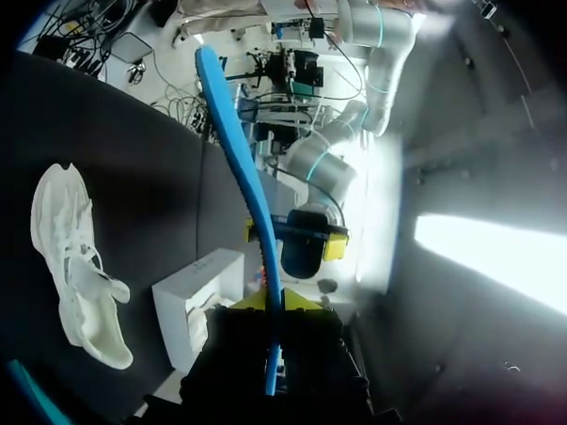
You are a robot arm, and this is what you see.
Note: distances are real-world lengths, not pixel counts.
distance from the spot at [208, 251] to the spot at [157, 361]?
Approximately 408 millimeters.
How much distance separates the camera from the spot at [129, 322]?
The spot at [129, 322] sits about 270 millimeters away.
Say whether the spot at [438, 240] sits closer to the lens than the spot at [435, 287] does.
Yep
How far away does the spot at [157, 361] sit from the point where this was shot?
I'd say 326 millimeters.
